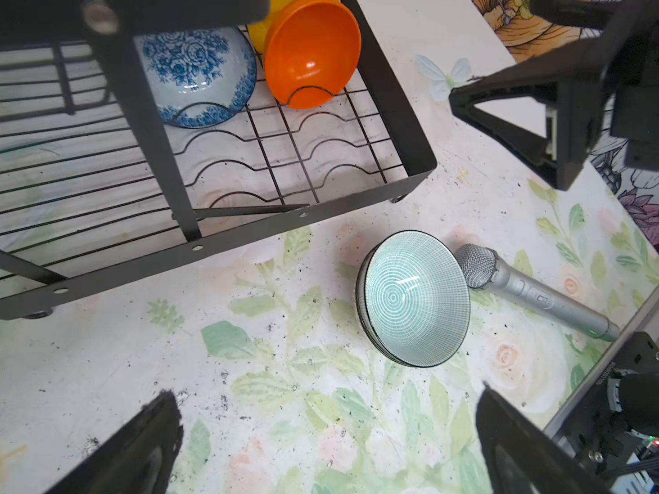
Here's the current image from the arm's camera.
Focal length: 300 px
<question>How far does the TCP still need to travel forward to reach the level of the silver microphone? Measure in cm.</question>
<answer>Around 22 centimetres.</answer>
<question>How far am I from the floral bowl at (197, 64), measured at the fingertips? Measure in cm.</question>
<answer>Around 35 centimetres.</answer>
<question>How far is the green bowl at (410, 285) in front of your fingers, counting only the gripper's forward direction? Measure in cm.</question>
<answer>Around 20 centimetres.</answer>
<question>Is the gripper more to the left than the silver microphone is?</question>
<answer>Yes.</answer>
